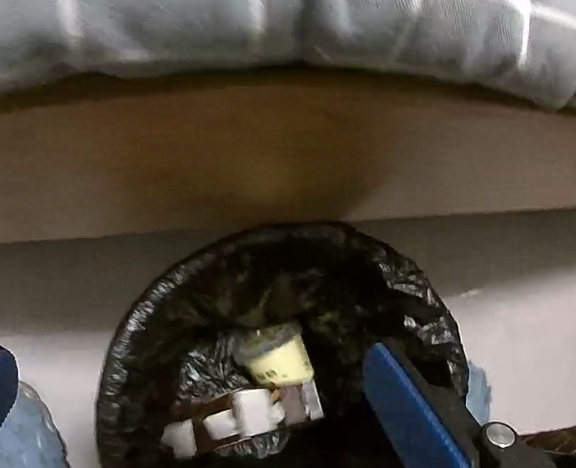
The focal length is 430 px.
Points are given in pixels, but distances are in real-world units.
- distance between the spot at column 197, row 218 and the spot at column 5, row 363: 21.1 centimeters.
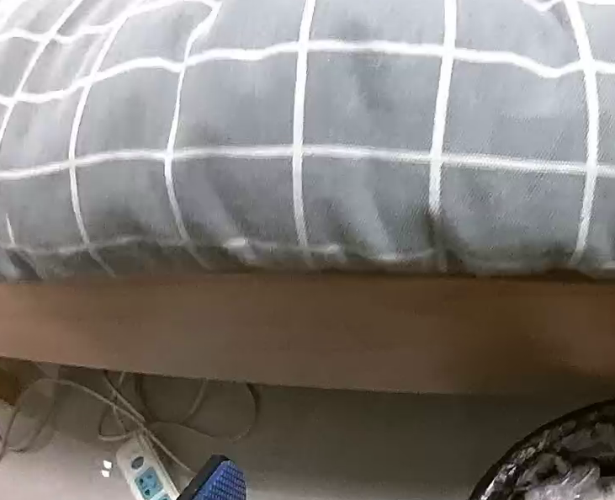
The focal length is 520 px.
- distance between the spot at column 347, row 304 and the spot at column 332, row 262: 6.9 centimeters.
